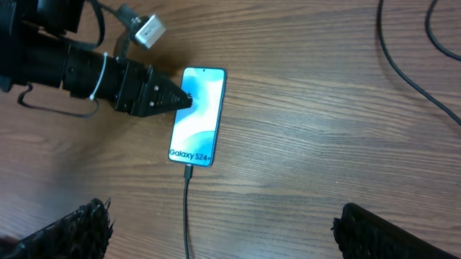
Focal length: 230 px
The approach depth from the fingertips to the phone @ 192,144 is about 25.6 cm.
To line up with the phone @ 192,144, the gripper must shift left.
